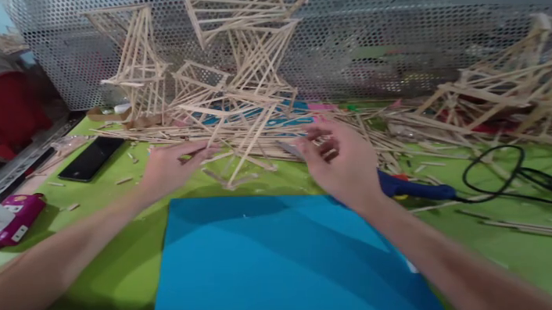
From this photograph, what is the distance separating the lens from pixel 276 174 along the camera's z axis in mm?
461

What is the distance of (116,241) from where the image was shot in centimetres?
29.5

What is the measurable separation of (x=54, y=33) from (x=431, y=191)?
0.83 m

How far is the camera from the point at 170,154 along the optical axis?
308mm

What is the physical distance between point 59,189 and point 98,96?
0.42m

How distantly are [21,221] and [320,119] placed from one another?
2.115 ft

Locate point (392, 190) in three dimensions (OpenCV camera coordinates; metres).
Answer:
(0.162, 0.070, 0.447)

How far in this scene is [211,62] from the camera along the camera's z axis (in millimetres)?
608

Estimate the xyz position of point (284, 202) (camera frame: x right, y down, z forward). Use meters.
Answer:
(0.011, 0.099, 0.415)

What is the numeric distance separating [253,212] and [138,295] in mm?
207

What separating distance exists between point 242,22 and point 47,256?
543mm

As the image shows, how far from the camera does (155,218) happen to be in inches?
13.36

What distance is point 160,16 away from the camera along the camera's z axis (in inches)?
18.88

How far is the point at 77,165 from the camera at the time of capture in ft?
2.43

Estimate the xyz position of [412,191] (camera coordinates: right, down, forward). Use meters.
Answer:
(0.188, 0.071, 0.449)

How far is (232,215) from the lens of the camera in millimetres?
372

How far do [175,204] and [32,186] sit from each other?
29.2 centimetres

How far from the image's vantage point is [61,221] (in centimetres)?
30.4
